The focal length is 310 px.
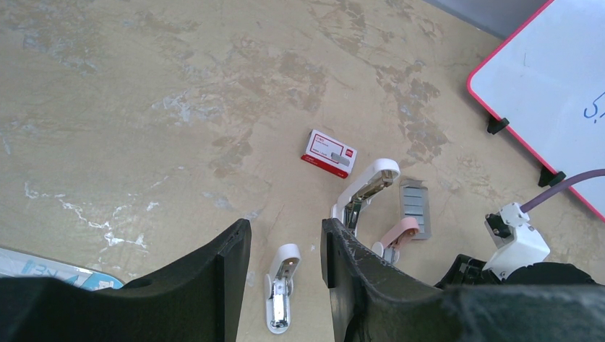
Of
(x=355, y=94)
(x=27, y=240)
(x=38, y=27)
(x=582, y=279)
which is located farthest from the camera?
(x=355, y=94)

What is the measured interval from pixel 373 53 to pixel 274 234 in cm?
32.7

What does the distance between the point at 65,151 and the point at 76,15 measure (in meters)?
0.16

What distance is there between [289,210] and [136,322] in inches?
13.43

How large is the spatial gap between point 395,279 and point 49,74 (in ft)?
1.34

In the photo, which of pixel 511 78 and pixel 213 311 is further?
pixel 511 78

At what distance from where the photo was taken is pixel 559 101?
492 mm

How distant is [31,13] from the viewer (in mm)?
339

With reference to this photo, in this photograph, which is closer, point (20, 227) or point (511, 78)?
point (20, 227)

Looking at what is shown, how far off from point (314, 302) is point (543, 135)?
1.561 ft

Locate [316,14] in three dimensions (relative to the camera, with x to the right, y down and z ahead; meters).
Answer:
(0.022, -0.241, 0.475)

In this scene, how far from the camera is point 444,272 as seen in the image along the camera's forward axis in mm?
446

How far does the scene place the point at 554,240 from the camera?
1.780ft

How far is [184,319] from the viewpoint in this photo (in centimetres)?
6.3

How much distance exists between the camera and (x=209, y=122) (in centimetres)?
37.8

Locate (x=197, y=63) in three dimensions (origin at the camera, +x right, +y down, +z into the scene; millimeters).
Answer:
(-131, -135, 390)

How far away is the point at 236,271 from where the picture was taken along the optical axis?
11.0 centimetres

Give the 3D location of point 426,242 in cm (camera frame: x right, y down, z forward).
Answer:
(18.0, 10.4, 44.8)

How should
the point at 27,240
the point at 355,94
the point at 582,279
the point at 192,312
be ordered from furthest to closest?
the point at 355,94
the point at 27,240
the point at 582,279
the point at 192,312

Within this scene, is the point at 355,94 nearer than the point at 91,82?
No

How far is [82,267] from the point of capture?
30.0 cm

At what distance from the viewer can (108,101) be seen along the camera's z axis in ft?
1.13

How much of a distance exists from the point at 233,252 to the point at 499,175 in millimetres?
561
